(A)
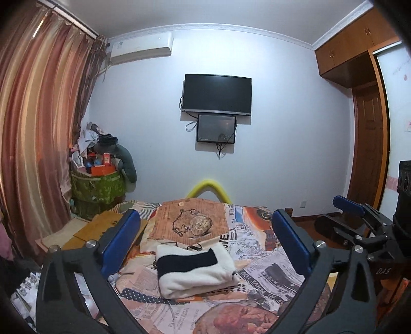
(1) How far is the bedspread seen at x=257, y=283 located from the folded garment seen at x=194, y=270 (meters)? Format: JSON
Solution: {"value_m": 0.20}
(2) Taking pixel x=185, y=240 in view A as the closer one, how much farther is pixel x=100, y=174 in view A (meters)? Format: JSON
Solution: {"value_m": 0.59}
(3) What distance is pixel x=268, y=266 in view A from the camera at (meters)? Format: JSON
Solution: {"value_m": 0.44}
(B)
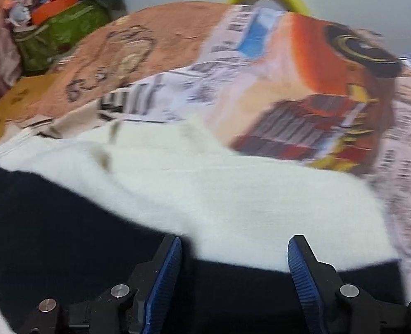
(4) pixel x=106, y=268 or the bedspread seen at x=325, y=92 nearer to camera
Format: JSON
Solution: {"value": "pixel x=106, y=268"}
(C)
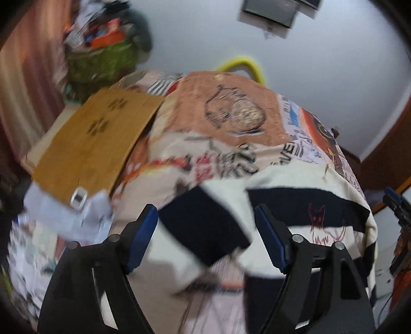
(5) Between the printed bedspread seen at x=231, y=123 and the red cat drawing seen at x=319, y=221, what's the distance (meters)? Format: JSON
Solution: {"value_m": 0.40}
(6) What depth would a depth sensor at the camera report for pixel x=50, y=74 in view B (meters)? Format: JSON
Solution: {"value_m": 0.71}
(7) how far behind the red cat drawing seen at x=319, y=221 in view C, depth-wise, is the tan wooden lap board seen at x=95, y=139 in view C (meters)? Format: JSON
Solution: {"value_m": 0.12}
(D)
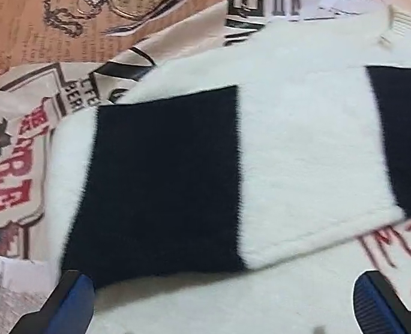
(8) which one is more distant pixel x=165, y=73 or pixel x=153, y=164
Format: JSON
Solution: {"value": "pixel x=165, y=73"}
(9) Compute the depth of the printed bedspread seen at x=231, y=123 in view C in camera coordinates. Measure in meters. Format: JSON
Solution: {"value_m": 0.52}
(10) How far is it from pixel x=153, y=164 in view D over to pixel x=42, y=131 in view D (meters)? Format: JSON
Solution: {"value_m": 0.18}
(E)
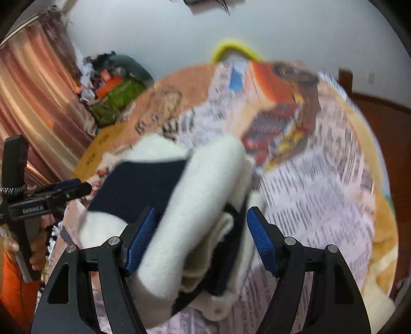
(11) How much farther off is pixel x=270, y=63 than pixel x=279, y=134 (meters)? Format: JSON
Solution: {"value_m": 0.20}
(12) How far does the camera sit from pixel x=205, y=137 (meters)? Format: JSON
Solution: {"value_m": 0.28}
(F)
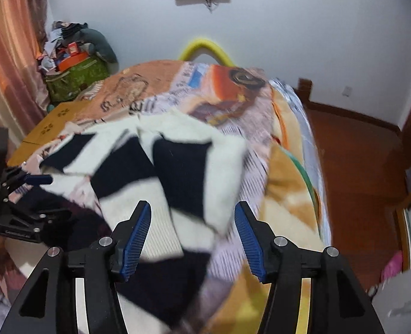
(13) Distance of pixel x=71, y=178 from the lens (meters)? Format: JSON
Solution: {"value_m": 0.31}
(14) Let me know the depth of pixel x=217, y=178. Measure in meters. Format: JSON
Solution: {"value_m": 0.25}
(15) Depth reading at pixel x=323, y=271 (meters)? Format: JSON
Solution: {"value_m": 0.06}
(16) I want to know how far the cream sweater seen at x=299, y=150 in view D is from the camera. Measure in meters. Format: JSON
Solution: {"value_m": 0.23}
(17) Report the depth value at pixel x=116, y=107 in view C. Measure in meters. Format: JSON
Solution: {"value_m": 0.50}
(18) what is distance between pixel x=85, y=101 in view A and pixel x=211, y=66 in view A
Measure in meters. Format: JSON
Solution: {"value_m": 1.68}
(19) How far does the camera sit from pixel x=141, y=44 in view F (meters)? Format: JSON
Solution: {"value_m": 1.31}
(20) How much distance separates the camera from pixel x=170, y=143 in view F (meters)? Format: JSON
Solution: {"value_m": 0.31}
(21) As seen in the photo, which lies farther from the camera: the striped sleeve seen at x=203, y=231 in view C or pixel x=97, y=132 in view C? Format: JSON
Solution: {"value": "pixel x=97, y=132 in view C"}
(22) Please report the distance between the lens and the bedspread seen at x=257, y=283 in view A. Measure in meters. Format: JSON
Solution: {"value_m": 0.37}
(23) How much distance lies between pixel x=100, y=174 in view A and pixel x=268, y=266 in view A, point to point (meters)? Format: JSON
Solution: {"value_m": 1.56}
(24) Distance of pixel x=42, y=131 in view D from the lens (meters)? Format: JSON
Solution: {"value_m": 0.34}
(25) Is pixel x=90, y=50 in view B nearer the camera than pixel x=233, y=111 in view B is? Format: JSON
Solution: {"value": false}
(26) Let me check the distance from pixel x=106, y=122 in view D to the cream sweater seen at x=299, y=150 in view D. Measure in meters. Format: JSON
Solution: {"value_m": 0.13}
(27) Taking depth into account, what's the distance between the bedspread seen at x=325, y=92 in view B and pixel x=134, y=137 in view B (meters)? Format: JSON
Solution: {"value_m": 0.25}
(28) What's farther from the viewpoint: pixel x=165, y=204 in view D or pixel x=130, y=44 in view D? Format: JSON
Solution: {"value": "pixel x=130, y=44 in view D"}
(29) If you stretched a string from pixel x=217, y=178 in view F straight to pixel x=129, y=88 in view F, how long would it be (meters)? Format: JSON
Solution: {"value_m": 0.63}
